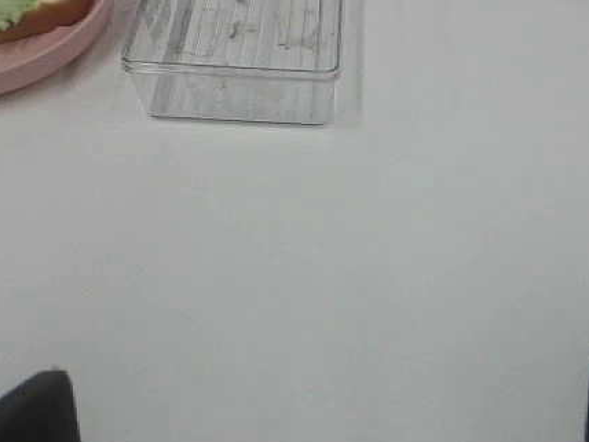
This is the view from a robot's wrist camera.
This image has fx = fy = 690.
the spot at (269, 324) vs the spot at (46, 105) closest - The spot at (269, 324).
real distance the spot at (326, 229) to the spot at (41, 225) - 16 cm.
the spot at (204, 189)–the spot at (46, 105) distance - 13 cm.
the spot at (204, 189) depth value - 42 cm.
real distance the spot at (269, 324) to the spot at (443, 431) - 10 cm.
measured depth of the spot at (41, 225) - 40 cm.
